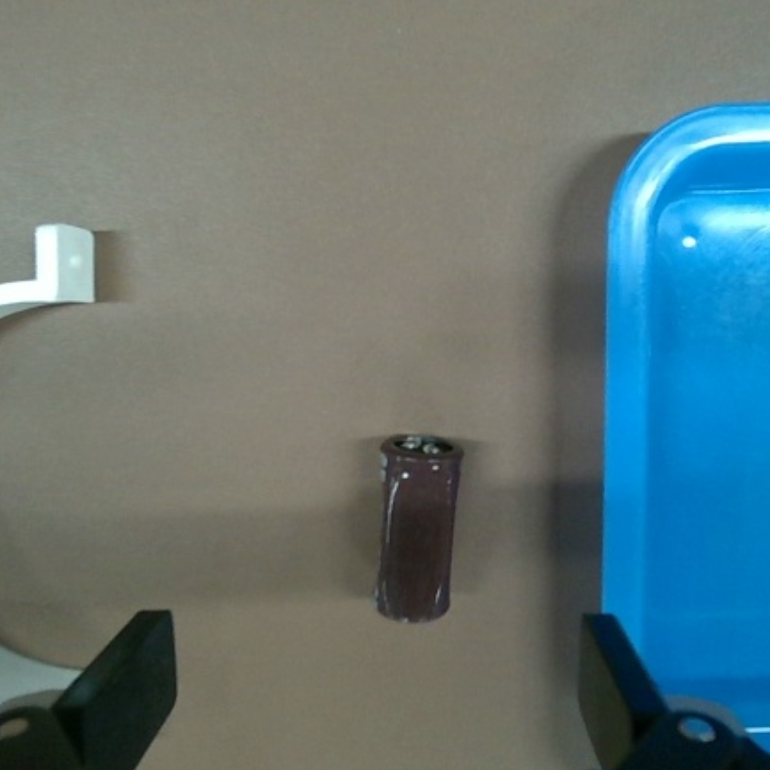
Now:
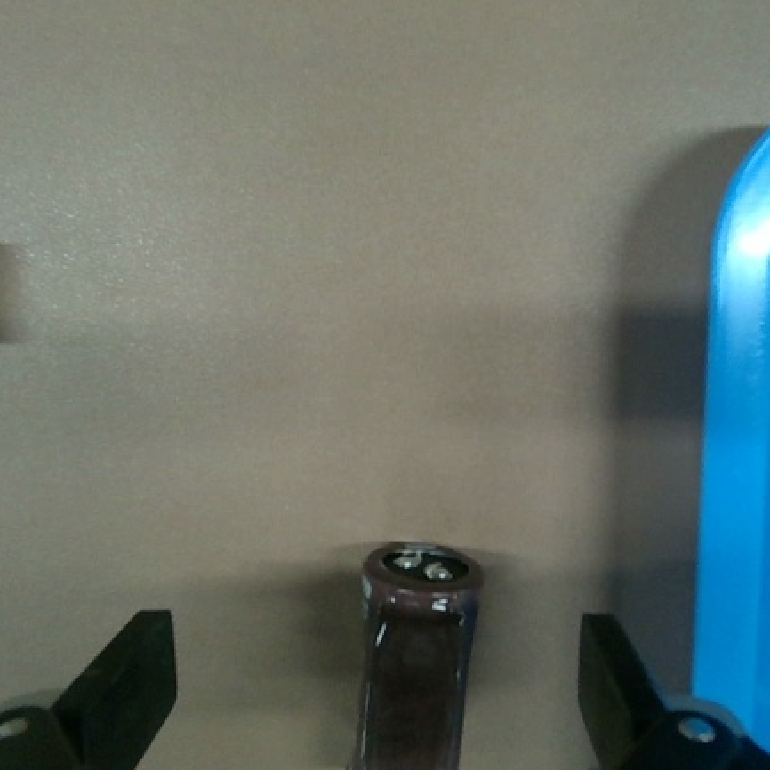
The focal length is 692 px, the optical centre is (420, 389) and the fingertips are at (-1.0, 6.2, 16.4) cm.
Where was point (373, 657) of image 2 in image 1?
[389, 505]
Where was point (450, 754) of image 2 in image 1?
[444, 571]
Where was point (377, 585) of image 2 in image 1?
[391, 458]
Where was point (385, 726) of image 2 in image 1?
[399, 552]
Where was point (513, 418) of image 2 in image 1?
[481, 344]
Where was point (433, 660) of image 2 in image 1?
[430, 505]
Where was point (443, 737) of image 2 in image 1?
[439, 559]
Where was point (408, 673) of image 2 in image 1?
[413, 514]
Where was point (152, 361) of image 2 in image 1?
[224, 312]
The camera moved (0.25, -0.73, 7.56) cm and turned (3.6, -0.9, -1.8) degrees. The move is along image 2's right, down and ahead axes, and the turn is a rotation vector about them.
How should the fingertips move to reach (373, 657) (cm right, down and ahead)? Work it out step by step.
In image 1: (389, 505)
Lens distortion: small
Without the rotation = (389, 505) rotated by (-3.6, 0.9, 1.8) degrees = (395, 549)
Shift in y = 549 − 657 = -108 px
Pixels from centre = 549 − 389 = 160 px
Depth = (focal length × move down − pixels from centre × move ahead) ÷ shift = (692 × (-0.73) − 160 × 7.56) ÷ (-108) = (-505.16 − 1209.6) ÷ (-108) = -1714.76 ÷ (-108) = 15.9 cm
Right of the camera = (x − centre x) × depth ÷ focal length = (373 − 420) × 15.9 ÷ 692 = -1.1 cm
Down from the camera = (y − centre y) × depth ÷ focal length = (657 − 389) × 15.9 ÷ 692 = 6.2 cm
Offset = (right, down, depth) − fingertips = (-1.1, 6.2, 15.9) − (-1.0, 6.2, 16.4) = (-0.1, 0.0, -0.5) cm
Is that point where the fingertips would close? yes
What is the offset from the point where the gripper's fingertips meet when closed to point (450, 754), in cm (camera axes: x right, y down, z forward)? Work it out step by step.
In image 1: (444, 571)
Lens distortion: small
Without the rotation = (444, 571) rotated by (-3.6, 0.9, 1.8) degrees = (449, 619)
Shift in y = 619 − 754 = -135 px
Pixels from centre = 619 − 389 = 230 px
Depth = (focal length × move down − pixels from centre × move ahead) ÷ shift = (692 × (-0.73) − 230 × 7.56) ÷ (-135) = (-505.16 − 1738.8) ÷ (-135) = -2243.96 ÷ (-135) = 16.6 cm
Right of the camera = (x − centre x) × depth ÷ focal length = (450 − 420) × 16.6 ÷ 692 = 0.7 cm
Down from the camera = (y − centre y) × depth ÷ focal length = (754 − 389) × 16.6 ÷ 692 = 8.8 cm
Offset = (right, down, depth) − fingertips = (0.7, 8.8, 16.6) − (-1.0, 6.2, 16.4) = (1.7, 2.6, 0.2) cm
Is that point where the fingertips would close? no
